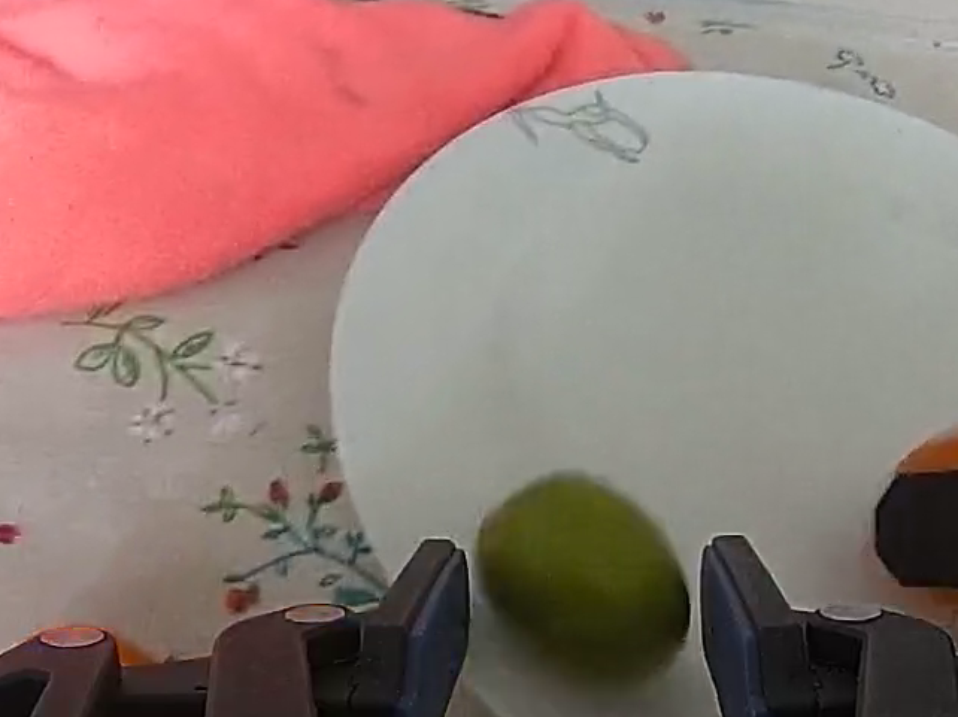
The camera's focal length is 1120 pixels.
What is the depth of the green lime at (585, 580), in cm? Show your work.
Real size ≈ 2.4 cm
Endpoints: (524, 638), (652, 520)
Size in the image = √((652 − 524)² + (638 − 520)²) = 174 px
Distance = focal length × real size / size in the image = 1120 × 2.4 / 174 = 15.4 cm
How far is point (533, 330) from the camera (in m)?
0.23
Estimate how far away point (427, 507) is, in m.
0.19
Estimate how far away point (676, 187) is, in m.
0.27
